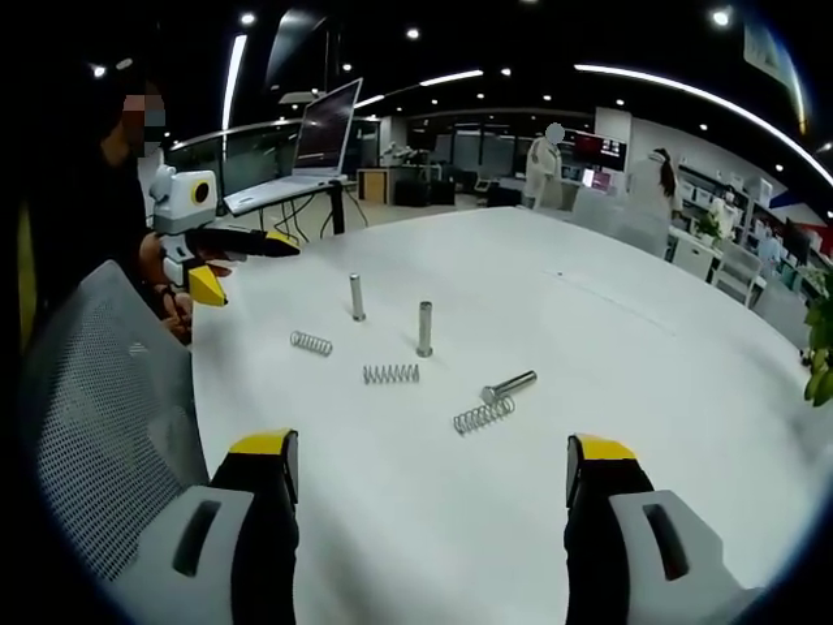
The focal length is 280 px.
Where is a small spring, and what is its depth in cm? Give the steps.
Pixel: (383, 374)
Opposite edges: (363, 375), (418, 373)
Apparent span = √((418 − 363)² + (375 − 373)²) = 55 px
True span ≈ 5.2 cm
Distance = focal length × true span ÷ apparent span = 280 × 5.2 ÷ 55 = 26.5 cm
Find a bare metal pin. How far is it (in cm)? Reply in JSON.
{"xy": [359, 315], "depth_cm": 33.4}
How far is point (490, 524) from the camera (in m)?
0.140
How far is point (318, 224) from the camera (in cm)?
358.1
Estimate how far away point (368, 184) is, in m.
5.129
